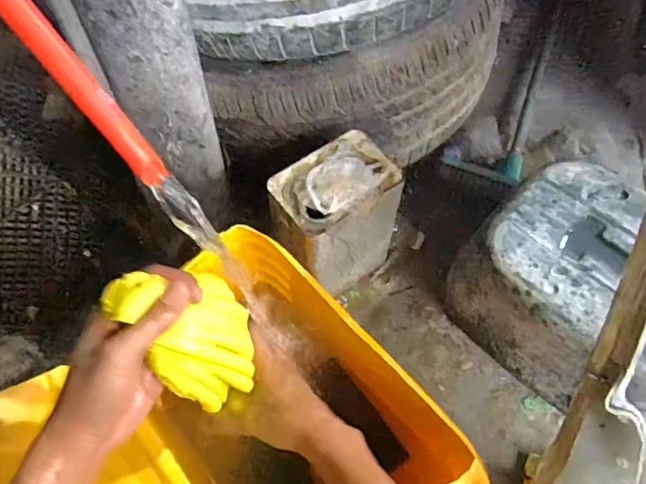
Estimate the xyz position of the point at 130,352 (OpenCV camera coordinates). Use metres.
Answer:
(-0.128, 0.074, 0.330)

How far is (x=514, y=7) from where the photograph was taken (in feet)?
3.487

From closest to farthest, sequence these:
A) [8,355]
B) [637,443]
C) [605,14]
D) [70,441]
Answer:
[70,441], [637,443], [8,355], [605,14]

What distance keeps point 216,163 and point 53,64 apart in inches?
16.09

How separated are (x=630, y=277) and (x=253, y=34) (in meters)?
0.515

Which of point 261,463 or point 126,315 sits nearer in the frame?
point 126,315

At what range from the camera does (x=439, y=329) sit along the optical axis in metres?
0.781

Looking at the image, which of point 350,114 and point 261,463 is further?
point 350,114

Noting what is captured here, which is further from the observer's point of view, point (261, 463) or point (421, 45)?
point (421, 45)

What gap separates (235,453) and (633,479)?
419mm

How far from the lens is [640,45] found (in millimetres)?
877

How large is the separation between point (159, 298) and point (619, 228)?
1.925ft

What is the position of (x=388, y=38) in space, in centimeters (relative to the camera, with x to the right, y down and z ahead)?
(8.6, -27.0, 66.2)

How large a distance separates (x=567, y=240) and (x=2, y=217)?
87.9 centimetres

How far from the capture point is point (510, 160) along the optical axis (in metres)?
0.883

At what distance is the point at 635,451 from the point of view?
44.8 cm

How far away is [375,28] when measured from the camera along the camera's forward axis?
64.3 cm

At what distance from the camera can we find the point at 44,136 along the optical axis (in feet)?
2.880

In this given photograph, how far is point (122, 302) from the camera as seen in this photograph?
1.113ft

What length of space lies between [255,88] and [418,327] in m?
0.439

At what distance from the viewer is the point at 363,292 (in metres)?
0.810

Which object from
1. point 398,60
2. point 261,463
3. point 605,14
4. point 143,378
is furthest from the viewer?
point 605,14

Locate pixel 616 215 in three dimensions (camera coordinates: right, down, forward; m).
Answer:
(0.380, -0.034, 0.648)
